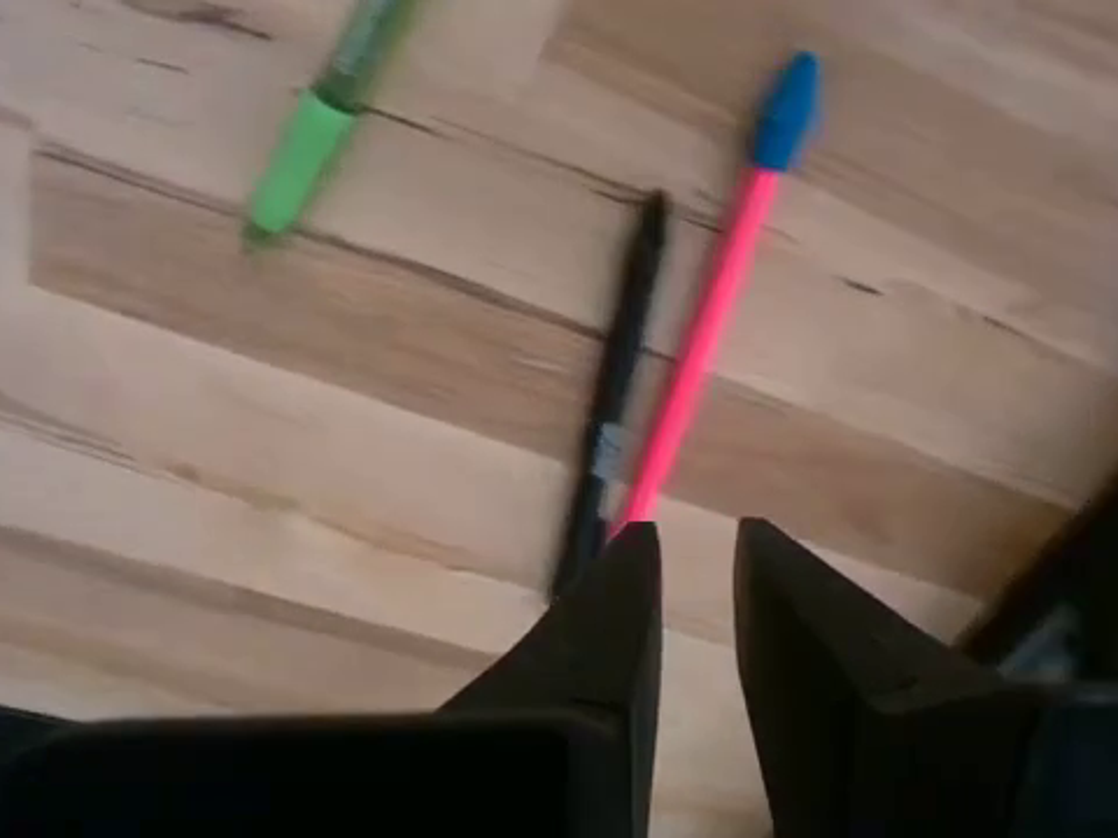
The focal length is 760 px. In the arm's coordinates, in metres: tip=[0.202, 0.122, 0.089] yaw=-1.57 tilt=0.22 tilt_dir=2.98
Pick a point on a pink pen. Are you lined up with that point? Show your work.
Pink pen: pixel (711, 315)
Where the gripper would land: (675, 271)
Gap right in the picture ~ 0.010 m
Gap up in the picture ~ -0.011 m
Picture right, in the arm's axes = (cos(yaw), sin(yaw)) = (cos(-1.57), sin(-1.57)) = (0.001, -1.000)
Picture up, in the arm's axes = (-sin(yaw), cos(yaw)) = (1.000, 0.001)
Move = gap right * picture right + gap up * picture up = 0.010 * (0.001, -1.000) + (-0.011) * (1.000, 0.001) = (-0.011, -0.010) m
New position = tip + move = (0.202, 0.122) + (-0.011, -0.010) = (0.191, 0.112) m
Distance to move = sqrt((-0.011)**2 + (-0.010)**2) = 0.015 m
Lined up (within 0.02 m)? 0.015 < 0.02, so yes
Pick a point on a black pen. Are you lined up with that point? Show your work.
Black pen: pixel (618, 382)
Where the gripper would land: (675, 271)
Gap right in the picture ~ -0.015 m
Gap up in the picture ~ -0.031 m
Picture right, in the arm's axes = (cos(yaw), sin(yaw)) = (cos(-1.57), sin(-1.57)) = (0.001, -1.000)
Picture up, in the arm's axes = (-sin(yaw), cos(yaw)) = (1.000, 0.001)
Move = gap right * picture right + gap up * picture up = -0.015 * (0.001, -1.000) + (-0.031) * (1.000, 0.001) = (-0.031, 0.015) m
New position = tip + move = (0.202, 0.122) + (-0.031, 0.015) = (0.171, 0.137) m
Distance to move = sqrt((-0.031)**2 + 0.015**2) = 0.034 m
Lined up (within 0.02 m)? 0.034 >= 0.02, so no
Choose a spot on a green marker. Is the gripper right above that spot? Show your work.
Green marker: pixel (315, 129)
Where the gripper would land: (675, 271)
Gap right in the picture ~ -0.083 m
Gap up in the picture ~ 0.036 m
Picture right, in the arm's axes = (cos(yaw), sin(yaw)) = (cos(-1.57), sin(-1.57)) = (0.001, -1.000)
Picture up, in the arm's axes = (-sin(yaw), cos(yaw)) = (1.000, 0.001)
Move = gap right * picture right + gap up * picture up = -0.083 * (0.001, -1.000) + 0.036 * (1.000, 0.001) = (0.036, 0.083) m
New position = tip + move = (0.202, 0.122) + (0.036, 0.083) = (0.238, 0.205) m
Distance to move = sqrt(0.036**2 + 0.083**2) = 0.090 m
Lined up (within 0.02 m)? 0.090 >= 0.02, so no
